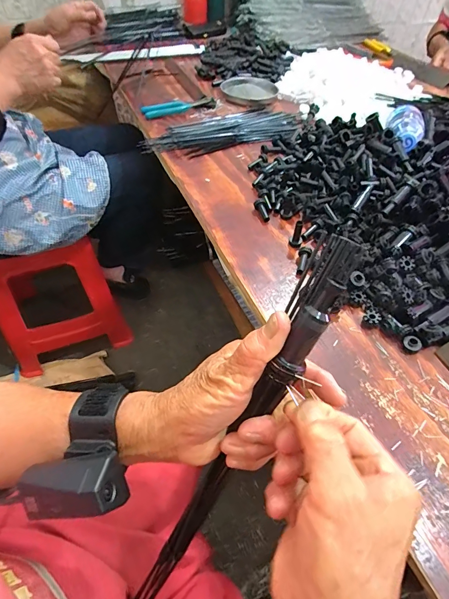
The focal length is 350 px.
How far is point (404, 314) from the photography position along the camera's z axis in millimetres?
397

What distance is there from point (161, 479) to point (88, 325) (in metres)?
0.721

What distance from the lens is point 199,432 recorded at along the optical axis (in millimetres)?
238

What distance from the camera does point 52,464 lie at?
23.9 cm

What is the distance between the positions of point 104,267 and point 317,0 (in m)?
1.104

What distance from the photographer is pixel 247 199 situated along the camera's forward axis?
1.837ft

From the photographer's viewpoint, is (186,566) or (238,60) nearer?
(186,566)

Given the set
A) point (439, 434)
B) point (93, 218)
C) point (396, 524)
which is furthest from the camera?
point (93, 218)

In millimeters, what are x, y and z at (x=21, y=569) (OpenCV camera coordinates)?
(-172, 229, 300)

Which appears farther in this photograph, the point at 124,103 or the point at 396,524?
the point at 124,103

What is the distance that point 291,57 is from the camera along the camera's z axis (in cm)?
93.0

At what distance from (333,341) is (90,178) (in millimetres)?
682

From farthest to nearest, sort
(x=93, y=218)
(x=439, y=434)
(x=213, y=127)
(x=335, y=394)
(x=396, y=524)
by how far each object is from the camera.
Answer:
(x=93, y=218)
(x=213, y=127)
(x=439, y=434)
(x=335, y=394)
(x=396, y=524)

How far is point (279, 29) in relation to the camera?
1.047m

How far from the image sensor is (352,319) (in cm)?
41.4

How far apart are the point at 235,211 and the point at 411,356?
313 mm

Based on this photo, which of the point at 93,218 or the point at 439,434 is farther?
the point at 93,218

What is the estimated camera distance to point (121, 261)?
1.079 m

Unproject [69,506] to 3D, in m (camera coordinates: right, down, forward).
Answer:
(-0.094, 0.126, 0.215)

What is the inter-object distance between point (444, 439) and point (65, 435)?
32.8 cm

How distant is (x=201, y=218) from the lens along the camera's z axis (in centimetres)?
53.5

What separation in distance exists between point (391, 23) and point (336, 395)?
5.838ft

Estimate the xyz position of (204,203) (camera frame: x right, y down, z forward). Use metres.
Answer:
(-0.031, -0.148, 0.548)
